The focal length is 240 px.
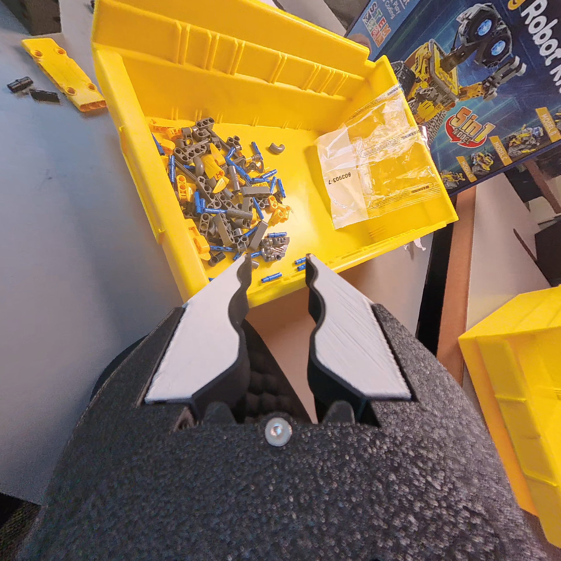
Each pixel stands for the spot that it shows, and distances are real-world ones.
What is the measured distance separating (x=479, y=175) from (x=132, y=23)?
458 millimetres

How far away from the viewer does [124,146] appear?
16.3cm

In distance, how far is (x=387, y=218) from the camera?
30.7 cm

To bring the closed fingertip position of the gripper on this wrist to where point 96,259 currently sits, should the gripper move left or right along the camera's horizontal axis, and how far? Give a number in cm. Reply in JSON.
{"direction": "left", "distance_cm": 13.6}

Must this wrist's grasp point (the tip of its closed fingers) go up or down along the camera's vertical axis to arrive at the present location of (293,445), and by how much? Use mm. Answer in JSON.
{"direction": "down", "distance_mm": 49}

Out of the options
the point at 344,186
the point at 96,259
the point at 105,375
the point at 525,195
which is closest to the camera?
the point at 105,375

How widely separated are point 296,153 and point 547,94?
308 mm

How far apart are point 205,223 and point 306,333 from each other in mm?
148

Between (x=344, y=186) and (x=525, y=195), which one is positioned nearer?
(x=344, y=186)

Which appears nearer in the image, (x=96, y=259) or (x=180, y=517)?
(x=180, y=517)

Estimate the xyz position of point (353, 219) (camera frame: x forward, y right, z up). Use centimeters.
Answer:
(29.7, 9.2, 7.7)

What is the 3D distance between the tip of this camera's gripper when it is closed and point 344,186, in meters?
0.189

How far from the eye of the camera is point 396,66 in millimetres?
361

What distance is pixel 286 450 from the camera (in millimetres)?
49

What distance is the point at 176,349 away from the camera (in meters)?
0.075

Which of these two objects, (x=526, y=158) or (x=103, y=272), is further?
(x=526, y=158)

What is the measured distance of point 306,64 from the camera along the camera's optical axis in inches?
9.36

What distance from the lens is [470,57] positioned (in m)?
0.307

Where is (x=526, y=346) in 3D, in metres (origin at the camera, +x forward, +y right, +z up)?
(0.380, 0.397, -0.107)

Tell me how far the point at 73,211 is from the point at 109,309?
0.077 metres

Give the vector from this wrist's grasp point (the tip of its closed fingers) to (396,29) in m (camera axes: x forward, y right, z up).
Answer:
(0.186, 0.167, 0.347)

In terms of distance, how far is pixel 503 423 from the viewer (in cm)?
24.9

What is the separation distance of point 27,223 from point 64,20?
0.633ft

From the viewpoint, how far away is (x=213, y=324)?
0.085 m

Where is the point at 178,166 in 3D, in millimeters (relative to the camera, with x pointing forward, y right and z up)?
(212, -91, 102)

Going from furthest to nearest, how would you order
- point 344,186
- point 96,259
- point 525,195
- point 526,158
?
point 525,195, point 526,158, point 344,186, point 96,259

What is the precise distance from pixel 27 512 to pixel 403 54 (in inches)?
24.65
